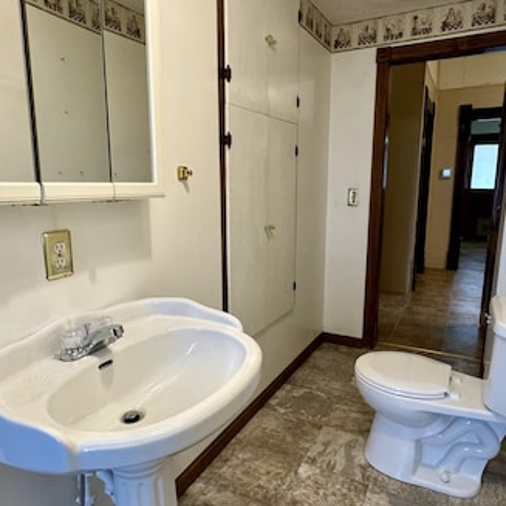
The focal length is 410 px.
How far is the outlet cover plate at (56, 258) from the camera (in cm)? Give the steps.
Endpoints: (55, 229), (60, 279)
True size ≈ 13.2 cm
Size in the image = √((60 − 55)² + (279 − 229)²) = 50 px
Distance from the camera = focal length × true size / size in the image = 410 × 13.2 / 50 = 108.2 cm
